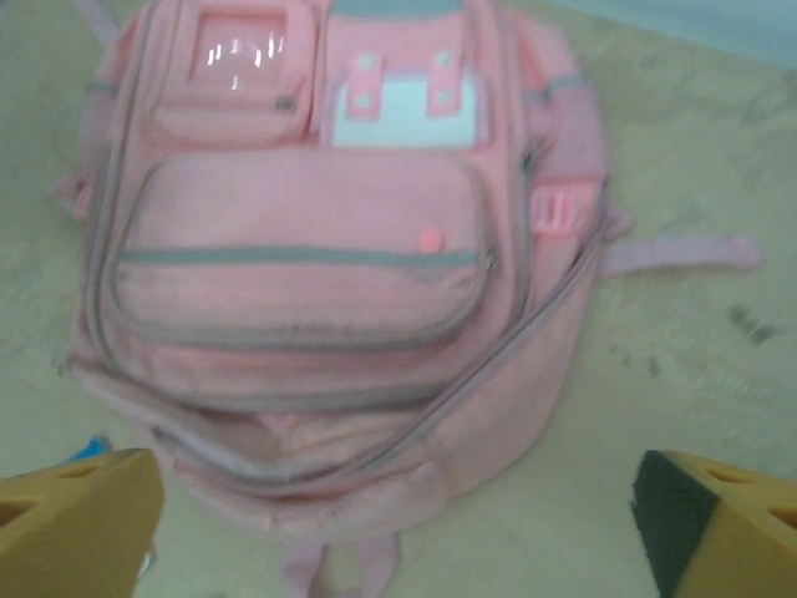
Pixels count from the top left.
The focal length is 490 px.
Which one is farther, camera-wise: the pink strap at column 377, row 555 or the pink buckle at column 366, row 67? the pink buckle
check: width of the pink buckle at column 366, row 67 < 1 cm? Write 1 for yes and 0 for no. 0
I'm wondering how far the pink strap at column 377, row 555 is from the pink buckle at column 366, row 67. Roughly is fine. ~32 cm
